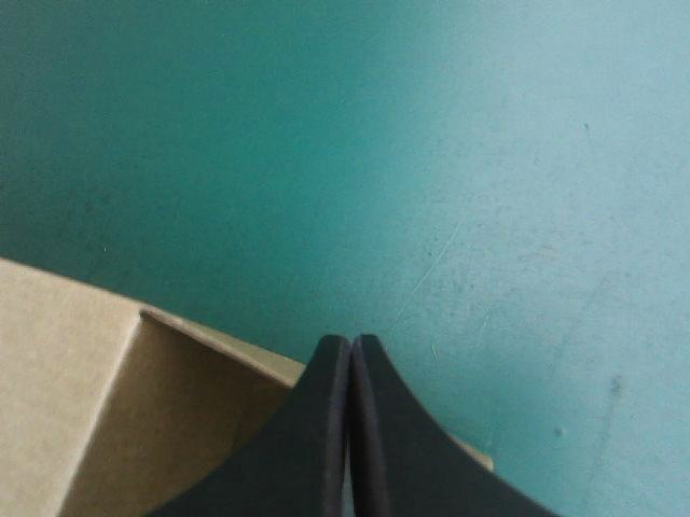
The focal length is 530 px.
- From where this photo was taken, how far away is the spot at (681, 159)? In millimetres, please. Roughly is fine. Write numbers in words.
- two hundred ninety-seven millimetres
- How far does the spot at (326, 203) lie from the point of view of this shot? In millimetres, please. Roughly is fine. Write numbers in words.
- three hundred fifty-three millimetres
- Is the spot at (216, 124) out past 200 millimetres from the camera? Reply YES or NO.
- YES
- Depth-wise, which is further back, the spot at (236, 102) or the spot at (451, 177)?
- the spot at (236, 102)
- Determine whether the spot at (564, 101) is located at a distance greater than 600 millimetres from the camera. Reply YES or NO.
- NO
- Say the depth of the spot at (307, 421). In millimetres, please. Roughly is fine. Write numbers in words.
- eighty-three millimetres
